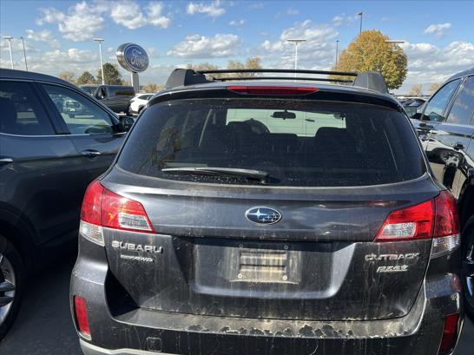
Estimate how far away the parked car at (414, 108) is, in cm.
621.9
